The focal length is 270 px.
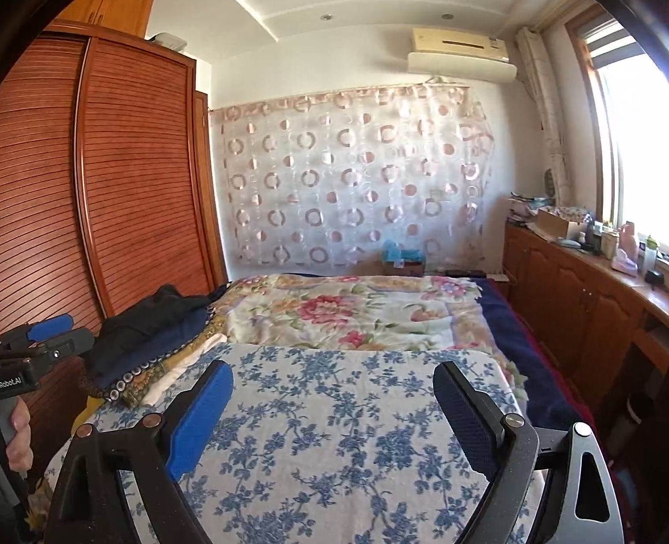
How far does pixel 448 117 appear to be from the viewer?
5.423 ft

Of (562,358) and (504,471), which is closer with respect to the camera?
(504,471)

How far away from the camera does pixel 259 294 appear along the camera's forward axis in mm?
1374

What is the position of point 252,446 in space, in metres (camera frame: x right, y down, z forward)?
(-0.101, 0.212, 0.276)

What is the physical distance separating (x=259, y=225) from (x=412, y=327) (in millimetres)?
1614

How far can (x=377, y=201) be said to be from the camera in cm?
197.1

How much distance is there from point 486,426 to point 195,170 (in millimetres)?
1463

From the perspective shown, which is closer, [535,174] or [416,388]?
[416,388]

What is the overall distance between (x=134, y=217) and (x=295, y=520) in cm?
107.9

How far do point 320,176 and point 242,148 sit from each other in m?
0.702

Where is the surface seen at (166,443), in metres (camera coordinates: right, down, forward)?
(-0.051, 0.050, 0.059)

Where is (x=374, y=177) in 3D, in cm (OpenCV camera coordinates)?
(28.6, -68.7, 191.3)

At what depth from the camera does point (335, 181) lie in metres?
1.968

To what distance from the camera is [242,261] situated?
2322 millimetres

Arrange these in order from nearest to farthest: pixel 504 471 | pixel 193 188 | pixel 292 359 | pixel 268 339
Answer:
pixel 504 471 → pixel 292 359 → pixel 268 339 → pixel 193 188

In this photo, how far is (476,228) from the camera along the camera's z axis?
1867 millimetres

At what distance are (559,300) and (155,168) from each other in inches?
81.83

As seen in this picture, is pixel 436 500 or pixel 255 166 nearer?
pixel 436 500

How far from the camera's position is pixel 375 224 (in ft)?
6.656

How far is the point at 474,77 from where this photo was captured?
1469mm

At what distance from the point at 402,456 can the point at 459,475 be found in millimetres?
70

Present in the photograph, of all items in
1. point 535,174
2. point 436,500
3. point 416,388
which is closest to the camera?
point 436,500

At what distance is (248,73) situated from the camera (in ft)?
5.716
